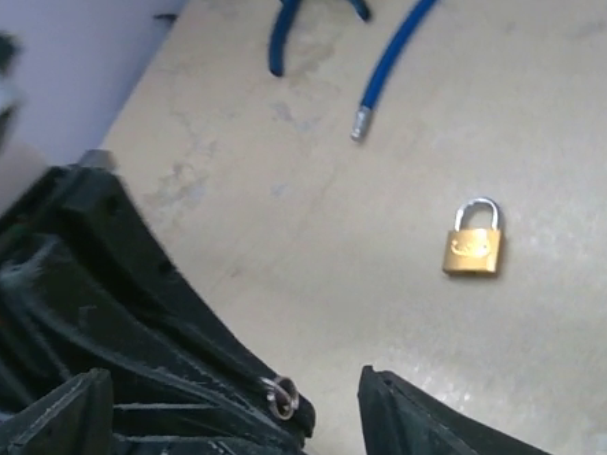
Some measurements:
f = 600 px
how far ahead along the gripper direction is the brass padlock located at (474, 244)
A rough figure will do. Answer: 0.20 metres.
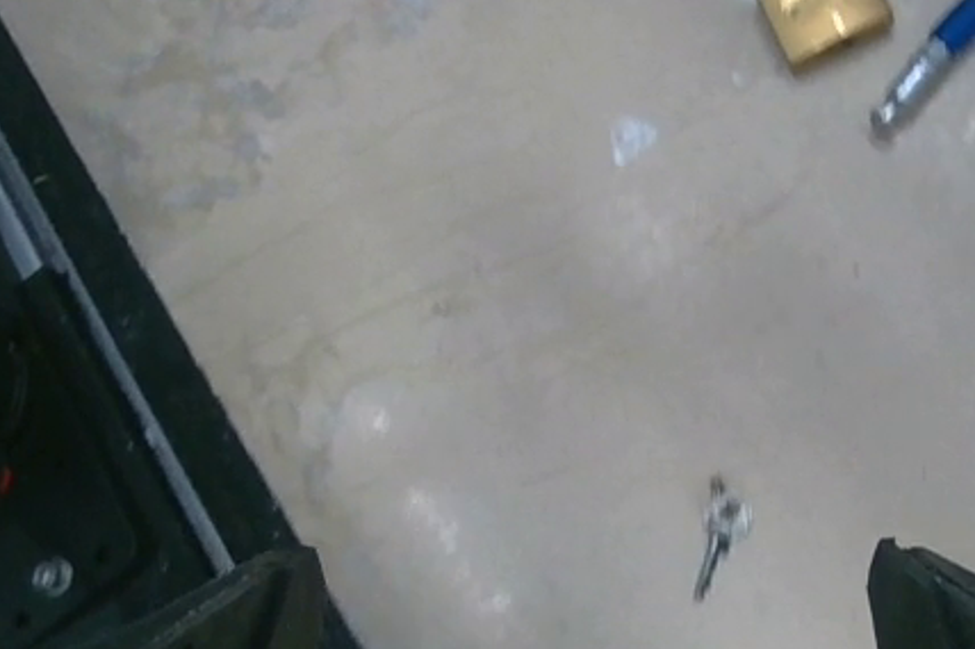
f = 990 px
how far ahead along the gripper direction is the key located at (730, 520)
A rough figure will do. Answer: 0.10 metres.
